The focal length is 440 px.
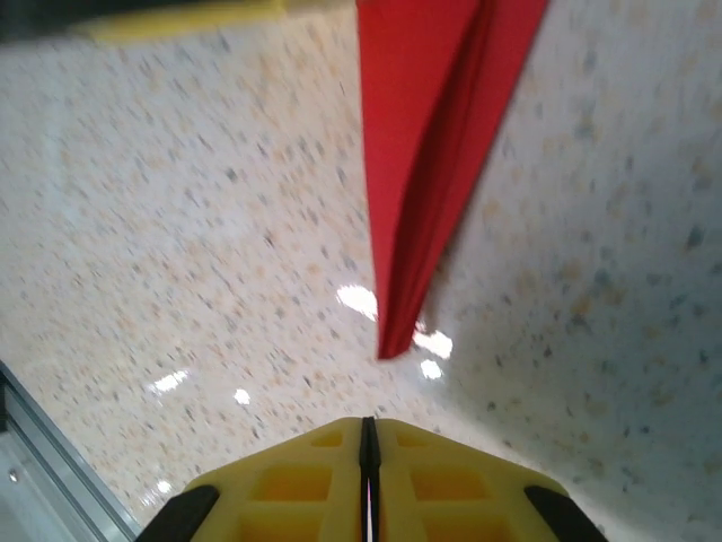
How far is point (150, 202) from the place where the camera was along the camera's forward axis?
163 millimetres

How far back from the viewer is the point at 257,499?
2.43 inches

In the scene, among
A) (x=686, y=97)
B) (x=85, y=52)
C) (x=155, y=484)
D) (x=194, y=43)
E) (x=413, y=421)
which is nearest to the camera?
(x=686, y=97)

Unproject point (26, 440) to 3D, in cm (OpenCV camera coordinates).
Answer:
(-22.8, 11.2, 29.6)

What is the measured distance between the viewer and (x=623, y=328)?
83 millimetres

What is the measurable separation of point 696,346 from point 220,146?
0.425 ft

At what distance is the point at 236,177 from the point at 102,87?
3.20 inches

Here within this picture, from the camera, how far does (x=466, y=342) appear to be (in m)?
0.10

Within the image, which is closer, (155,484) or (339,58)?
(339,58)

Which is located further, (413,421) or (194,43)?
(194,43)

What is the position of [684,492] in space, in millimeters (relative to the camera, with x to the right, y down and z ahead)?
(60, 41, 82)

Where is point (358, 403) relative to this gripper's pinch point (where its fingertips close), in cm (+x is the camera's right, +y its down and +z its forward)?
(-0.3, 0.1, 3.0)

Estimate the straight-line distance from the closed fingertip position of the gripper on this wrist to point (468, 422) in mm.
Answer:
27

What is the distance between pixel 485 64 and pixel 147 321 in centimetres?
15.8

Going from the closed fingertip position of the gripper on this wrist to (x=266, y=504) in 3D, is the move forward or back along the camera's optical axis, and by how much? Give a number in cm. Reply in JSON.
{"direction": "back", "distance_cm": 3.5}

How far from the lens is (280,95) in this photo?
0.12 m

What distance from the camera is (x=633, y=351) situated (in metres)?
0.08

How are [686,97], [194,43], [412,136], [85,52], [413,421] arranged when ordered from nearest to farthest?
[686,97]
[412,136]
[413,421]
[194,43]
[85,52]

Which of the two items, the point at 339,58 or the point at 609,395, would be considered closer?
the point at 609,395

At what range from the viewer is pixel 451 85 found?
0.09 metres

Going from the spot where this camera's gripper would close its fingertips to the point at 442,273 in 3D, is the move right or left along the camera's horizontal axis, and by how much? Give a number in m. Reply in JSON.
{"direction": "right", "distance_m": 0.017}

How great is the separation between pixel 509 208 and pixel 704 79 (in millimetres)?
37

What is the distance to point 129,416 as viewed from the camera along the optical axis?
20.5 cm

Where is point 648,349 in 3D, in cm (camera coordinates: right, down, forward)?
(5.3, 1.4, 8.1)

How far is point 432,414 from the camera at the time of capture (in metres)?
0.11

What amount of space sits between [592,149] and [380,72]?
0.05m

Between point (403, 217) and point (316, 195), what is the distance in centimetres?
3.2
